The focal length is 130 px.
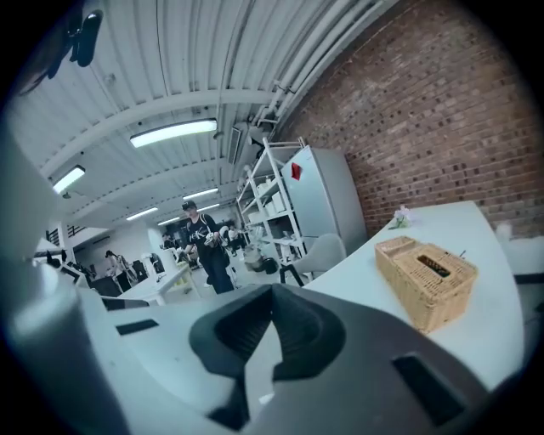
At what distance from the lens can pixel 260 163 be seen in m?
1.867

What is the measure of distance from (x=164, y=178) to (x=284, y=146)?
301.8 cm

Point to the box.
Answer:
(426, 273)

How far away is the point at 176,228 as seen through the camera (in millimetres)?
4216

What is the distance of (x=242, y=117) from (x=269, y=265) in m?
2.879

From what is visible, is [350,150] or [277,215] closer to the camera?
[350,150]

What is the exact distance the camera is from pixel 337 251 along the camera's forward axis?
0.749 meters

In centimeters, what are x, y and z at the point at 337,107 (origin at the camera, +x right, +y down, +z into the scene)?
(75.6, -133.0, 113.8)

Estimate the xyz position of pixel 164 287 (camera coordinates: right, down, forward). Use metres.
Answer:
(-0.876, 0.548, 0.783)

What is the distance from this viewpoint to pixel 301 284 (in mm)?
990

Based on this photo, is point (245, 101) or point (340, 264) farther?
point (245, 101)

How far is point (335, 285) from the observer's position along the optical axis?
39.1 cm

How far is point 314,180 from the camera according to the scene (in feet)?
3.629

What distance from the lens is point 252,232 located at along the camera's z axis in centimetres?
333.1

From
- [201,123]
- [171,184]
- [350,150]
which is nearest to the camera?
[350,150]

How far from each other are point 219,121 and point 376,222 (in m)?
2.866

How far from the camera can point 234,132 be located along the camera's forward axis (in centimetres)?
203.5

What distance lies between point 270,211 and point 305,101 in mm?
1837
